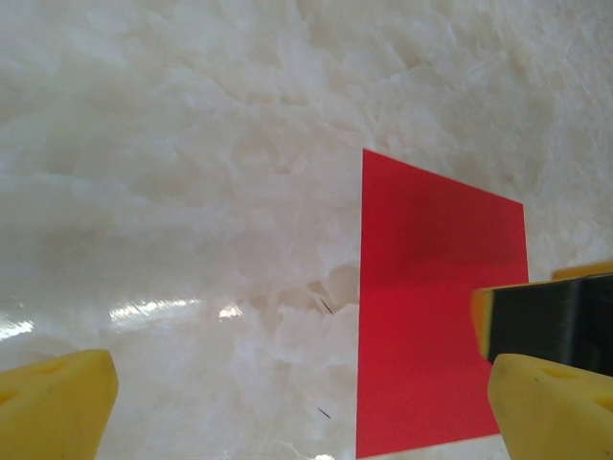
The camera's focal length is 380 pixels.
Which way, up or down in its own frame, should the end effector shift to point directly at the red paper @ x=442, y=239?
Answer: It's down.
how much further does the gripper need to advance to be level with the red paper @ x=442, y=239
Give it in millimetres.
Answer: 179 mm or so.
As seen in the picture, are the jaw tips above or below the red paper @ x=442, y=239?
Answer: The jaw tips appear below the red paper @ x=442, y=239 in the picture.
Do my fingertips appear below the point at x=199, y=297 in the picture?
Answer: Yes.
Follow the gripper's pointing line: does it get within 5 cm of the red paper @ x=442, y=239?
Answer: no
